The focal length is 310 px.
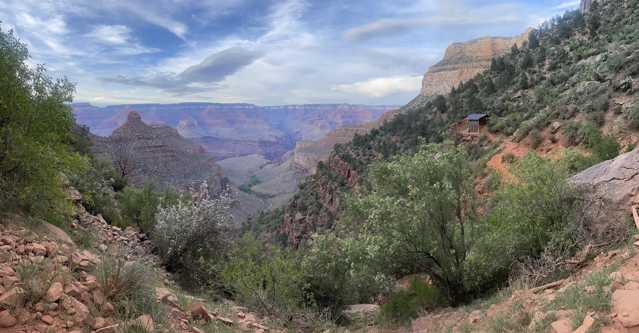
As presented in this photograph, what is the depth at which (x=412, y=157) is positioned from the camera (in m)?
9.59

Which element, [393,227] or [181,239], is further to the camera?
[181,239]

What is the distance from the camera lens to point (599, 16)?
1193 inches

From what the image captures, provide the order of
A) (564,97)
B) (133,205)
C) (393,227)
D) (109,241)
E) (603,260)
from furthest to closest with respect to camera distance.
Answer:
(564,97) → (133,205) → (109,241) → (393,227) → (603,260)

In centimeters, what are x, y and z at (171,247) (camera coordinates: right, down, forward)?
(-530, 292, 1103)

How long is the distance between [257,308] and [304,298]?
10.9 feet

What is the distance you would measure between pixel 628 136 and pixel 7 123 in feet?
79.9

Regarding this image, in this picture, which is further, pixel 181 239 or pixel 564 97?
pixel 564 97

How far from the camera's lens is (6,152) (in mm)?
6516

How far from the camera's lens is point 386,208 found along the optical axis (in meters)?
8.36

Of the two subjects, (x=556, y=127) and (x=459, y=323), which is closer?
(x=459, y=323)

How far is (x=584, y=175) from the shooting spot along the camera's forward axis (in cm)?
927

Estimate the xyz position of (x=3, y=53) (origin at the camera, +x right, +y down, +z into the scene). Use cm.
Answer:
(-773, -276, 752)

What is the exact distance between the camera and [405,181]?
934 cm

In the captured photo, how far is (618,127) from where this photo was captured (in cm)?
1638

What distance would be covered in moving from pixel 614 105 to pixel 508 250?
1703 cm

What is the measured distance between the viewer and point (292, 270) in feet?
31.9

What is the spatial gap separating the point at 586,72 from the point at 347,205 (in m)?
24.5

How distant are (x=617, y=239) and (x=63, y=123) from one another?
46.7 ft

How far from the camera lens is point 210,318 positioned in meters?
5.46

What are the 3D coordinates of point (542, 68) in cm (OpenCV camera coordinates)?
(2262, -993, 3114)

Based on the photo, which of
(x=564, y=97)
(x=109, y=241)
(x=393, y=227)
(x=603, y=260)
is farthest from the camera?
(x=564, y=97)

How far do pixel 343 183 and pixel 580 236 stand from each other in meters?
32.6
